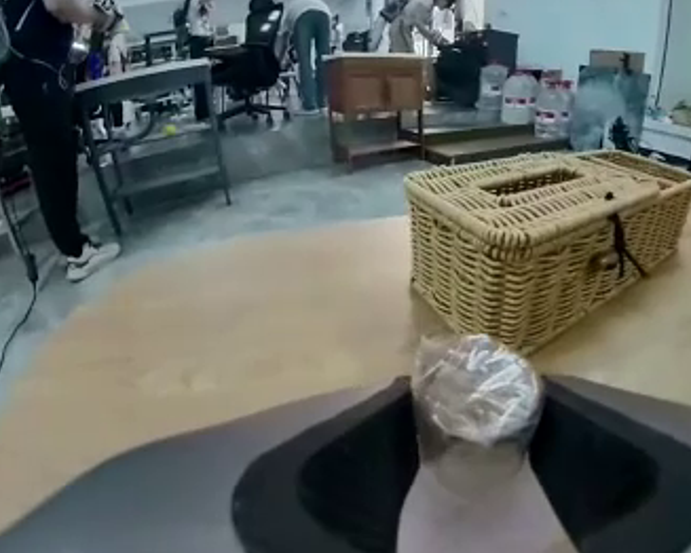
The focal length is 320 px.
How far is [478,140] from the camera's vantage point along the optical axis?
2408 millimetres

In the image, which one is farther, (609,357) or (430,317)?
(430,317)

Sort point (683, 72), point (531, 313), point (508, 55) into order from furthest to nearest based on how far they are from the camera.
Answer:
point (508, 55) > point (683, 72) > point (531, 313)

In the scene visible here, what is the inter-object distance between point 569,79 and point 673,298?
3835mm

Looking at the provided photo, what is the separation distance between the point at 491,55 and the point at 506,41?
0.291 m

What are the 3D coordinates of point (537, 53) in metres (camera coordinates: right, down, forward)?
(2.132, -2.703, 2.737)

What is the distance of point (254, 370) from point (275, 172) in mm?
2412

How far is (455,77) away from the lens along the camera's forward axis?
343.6cm

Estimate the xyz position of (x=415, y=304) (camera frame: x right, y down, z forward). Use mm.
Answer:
(60, 26, 284)

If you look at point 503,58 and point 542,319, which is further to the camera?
point 503,58

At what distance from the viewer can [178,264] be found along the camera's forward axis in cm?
40.4

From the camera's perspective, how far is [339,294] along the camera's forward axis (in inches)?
12.35

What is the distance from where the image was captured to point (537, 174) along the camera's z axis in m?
0.217

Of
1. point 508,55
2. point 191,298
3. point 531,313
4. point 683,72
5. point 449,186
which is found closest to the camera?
point 531,313

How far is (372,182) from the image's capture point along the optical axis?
2.038m

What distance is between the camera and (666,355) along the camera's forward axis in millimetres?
165

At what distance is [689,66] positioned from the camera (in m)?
1.317

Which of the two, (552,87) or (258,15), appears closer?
(552,87)

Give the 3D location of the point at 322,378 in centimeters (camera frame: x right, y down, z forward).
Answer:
(-1.9, 7.4, 24.4)

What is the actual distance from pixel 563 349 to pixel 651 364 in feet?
0.240

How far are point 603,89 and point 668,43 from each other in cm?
99.8

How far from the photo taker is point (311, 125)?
247.4cm

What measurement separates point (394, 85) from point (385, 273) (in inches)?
83.39
